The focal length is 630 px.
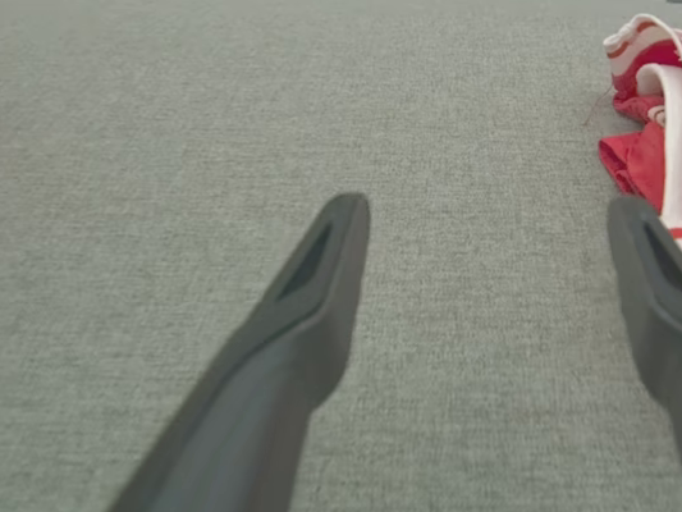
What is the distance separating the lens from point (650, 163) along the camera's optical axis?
180mm

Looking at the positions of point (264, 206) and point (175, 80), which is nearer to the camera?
point (264, 206)

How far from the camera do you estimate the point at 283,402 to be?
0.250ft

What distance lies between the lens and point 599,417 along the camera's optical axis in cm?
15.3

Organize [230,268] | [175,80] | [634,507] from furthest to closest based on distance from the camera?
[175,80] → [230,268] → [634,507]

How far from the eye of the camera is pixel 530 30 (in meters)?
0.316

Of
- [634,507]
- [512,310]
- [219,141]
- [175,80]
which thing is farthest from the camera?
[175,80]

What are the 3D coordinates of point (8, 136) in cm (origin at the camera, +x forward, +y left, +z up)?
(28.3, 13.0, 4.9)

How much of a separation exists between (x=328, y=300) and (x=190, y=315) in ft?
0.400

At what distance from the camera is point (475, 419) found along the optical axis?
0.524ft

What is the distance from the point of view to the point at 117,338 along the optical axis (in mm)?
198

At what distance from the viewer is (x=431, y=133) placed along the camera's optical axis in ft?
0.806

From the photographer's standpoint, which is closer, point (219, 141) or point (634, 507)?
point (634, 507)

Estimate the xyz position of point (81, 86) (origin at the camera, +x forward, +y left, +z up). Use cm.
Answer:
(31.0, 11.5, 7.8)

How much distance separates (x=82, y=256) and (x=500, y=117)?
156 millimetres

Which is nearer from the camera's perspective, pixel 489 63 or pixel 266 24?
pixel 489 63

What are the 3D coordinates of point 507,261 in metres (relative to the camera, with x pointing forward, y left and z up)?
(0.191, -0.051, -0.002)

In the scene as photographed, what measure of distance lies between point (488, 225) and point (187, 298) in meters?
0.093

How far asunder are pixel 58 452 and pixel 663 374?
150 mm

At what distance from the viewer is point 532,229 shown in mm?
198

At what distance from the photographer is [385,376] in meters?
0.172

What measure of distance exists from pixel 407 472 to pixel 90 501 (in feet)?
0.237

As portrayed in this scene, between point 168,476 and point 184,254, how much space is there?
0.154 m
